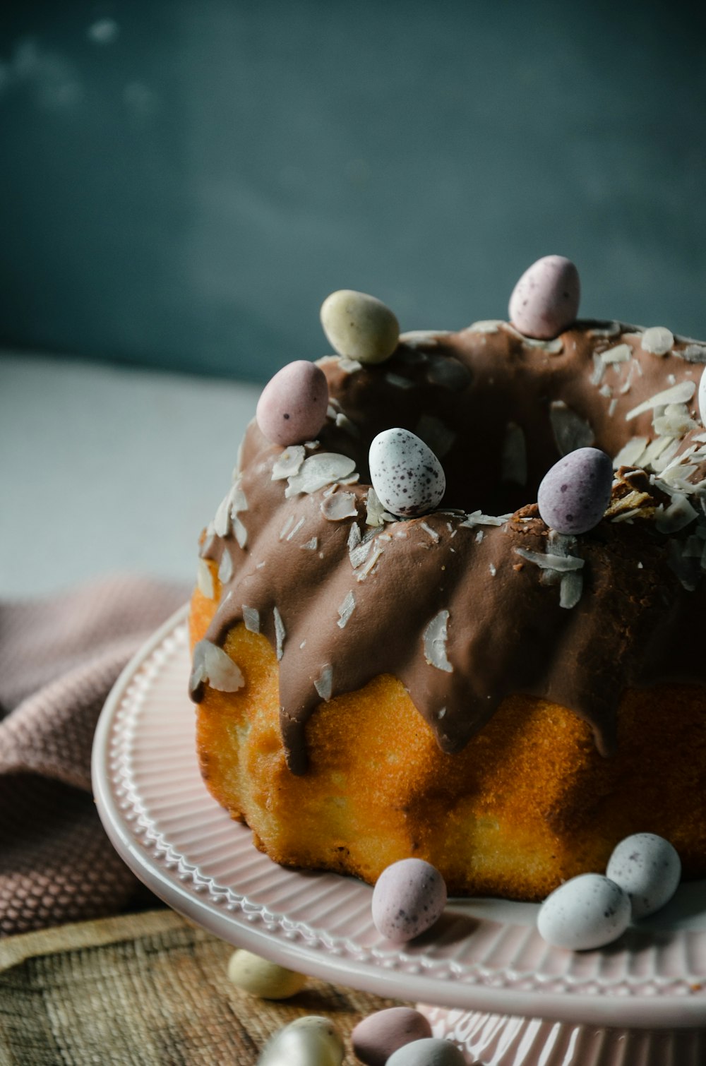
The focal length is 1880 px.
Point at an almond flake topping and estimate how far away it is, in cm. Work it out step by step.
Pixel: (319, 472)
Opposite edges: (285, 489), (351, 459)
Apparent size = √((351 - 285)² + (489 - 459)²) = 72 px
Actual size ≈ 2.2 cm
Depth = focal length · actual size / apparent size = 1880 · 2.2 / 72 = 57.4 cm
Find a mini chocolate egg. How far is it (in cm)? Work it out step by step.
Pixel: (584, 913)
Opposite edges: (538, 927), (628, 899)
Apparent size = √((628 - 538)² + (927 - 899)²) = 94 px
Actual size ≈ 2.6 cm
Depth = focal length · actual size / apparent size = 1880 · 2.6 / 94 = 52.0 cm
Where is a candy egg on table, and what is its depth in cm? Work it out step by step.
Pixel: (645, 871)
Opposite edges: (637, 833), (654, 911)
Apparent size = √((654 - 637)² + (911 - 833)²) = 80 px
Actual size ≈ 2.2 cm
Depth = focal length · actual size / apparent size = 1880 · 2.2 / 80 = 51.7 cm
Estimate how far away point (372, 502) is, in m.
0.556
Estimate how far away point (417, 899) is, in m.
0.521
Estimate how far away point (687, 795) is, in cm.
54.6
